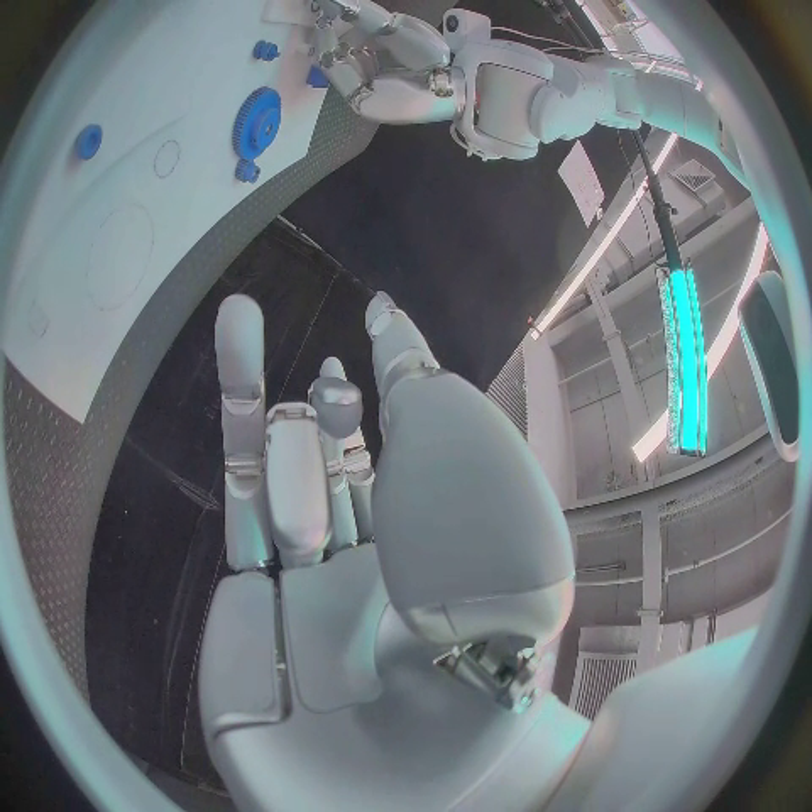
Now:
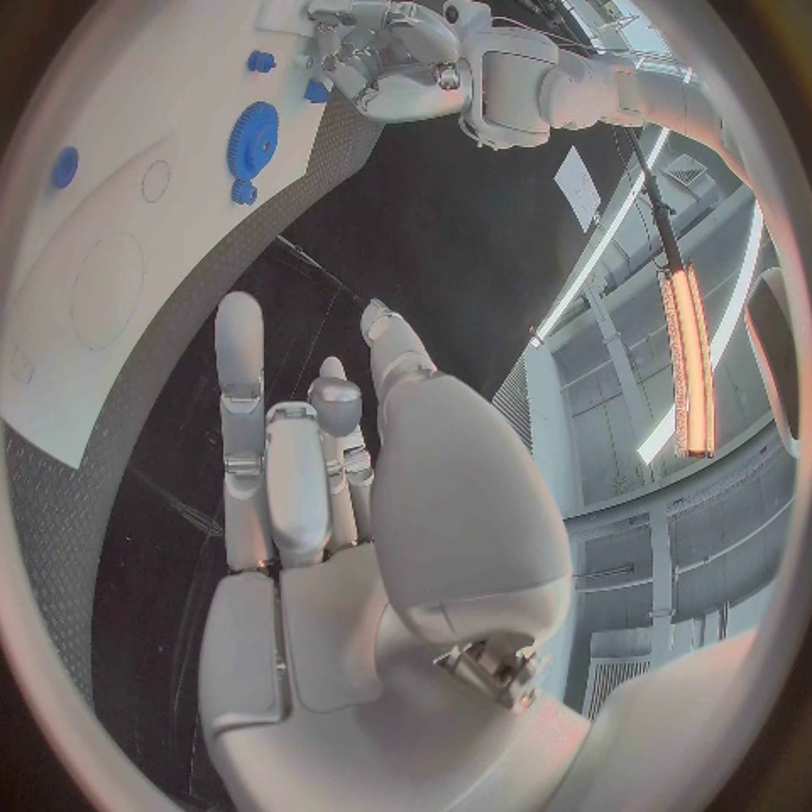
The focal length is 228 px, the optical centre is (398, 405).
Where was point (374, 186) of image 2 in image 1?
[376, 171]
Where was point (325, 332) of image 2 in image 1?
[324, 313]
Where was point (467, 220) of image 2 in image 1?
[468, 208]
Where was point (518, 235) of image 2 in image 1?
[519, 226]
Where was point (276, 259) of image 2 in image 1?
[276, 238]
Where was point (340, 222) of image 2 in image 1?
[342, 205]
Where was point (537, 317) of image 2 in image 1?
[536, 309]
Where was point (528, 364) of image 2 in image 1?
[527, 356]
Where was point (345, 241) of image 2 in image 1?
[346, 223]
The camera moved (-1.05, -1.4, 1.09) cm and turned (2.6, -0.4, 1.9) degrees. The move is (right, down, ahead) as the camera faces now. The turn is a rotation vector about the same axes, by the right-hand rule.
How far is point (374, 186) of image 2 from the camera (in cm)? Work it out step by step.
Match in image 1: (376, 171)
Lens distortion: small
Without the rotation = (376, 171) rotated by (-2.6, 0.4, -1.9) degrees = (371, 192)
Disparity in y = 192 - 186 = 6 px, too small to triangulate
Estimated depth ≈ 72.5 cm
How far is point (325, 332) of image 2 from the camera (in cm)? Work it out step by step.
Match in image 1: (324, 313)
Lens distortion: too large to triangulate
Estimated depth ≈ 78.6 cm
